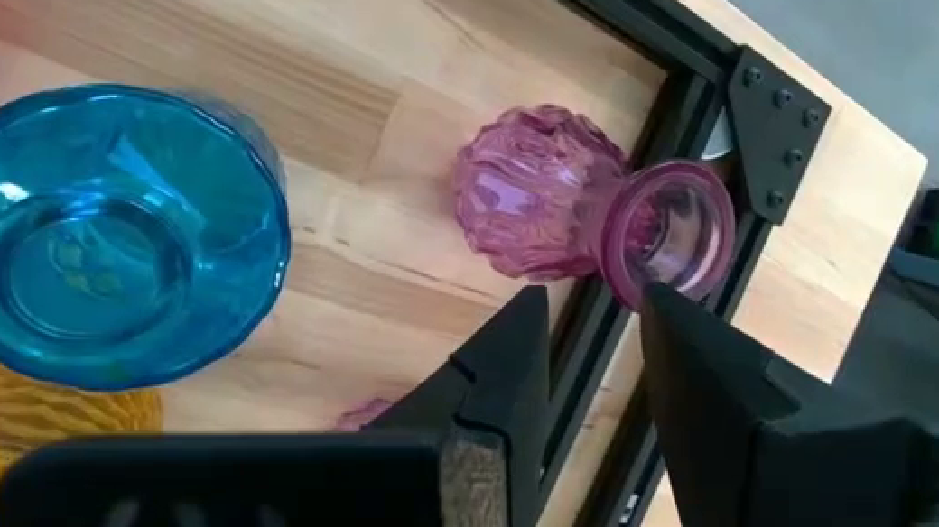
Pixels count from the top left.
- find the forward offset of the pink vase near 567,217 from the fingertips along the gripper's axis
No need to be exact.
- 6 cm
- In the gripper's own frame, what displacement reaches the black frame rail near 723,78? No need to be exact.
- right: 7 cm, up: 2 cm, forward: 15 cm
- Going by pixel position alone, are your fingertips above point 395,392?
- yes
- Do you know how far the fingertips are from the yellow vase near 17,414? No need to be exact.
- 14 cm
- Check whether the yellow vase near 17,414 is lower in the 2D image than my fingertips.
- yes
